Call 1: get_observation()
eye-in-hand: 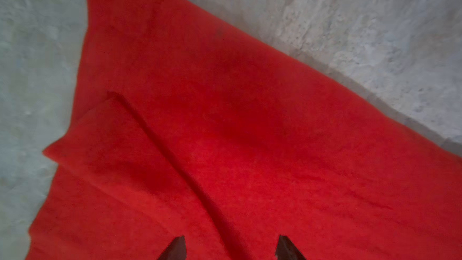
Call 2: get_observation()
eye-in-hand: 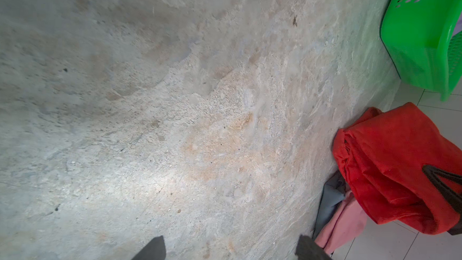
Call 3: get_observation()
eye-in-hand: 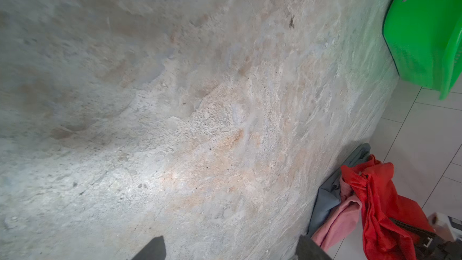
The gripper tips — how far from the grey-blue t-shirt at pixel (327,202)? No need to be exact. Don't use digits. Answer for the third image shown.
Thirty-five centimetres
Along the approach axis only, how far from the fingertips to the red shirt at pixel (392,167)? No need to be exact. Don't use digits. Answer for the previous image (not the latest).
Twenty centimetres
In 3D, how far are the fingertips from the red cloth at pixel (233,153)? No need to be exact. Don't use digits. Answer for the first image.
Five centimetres
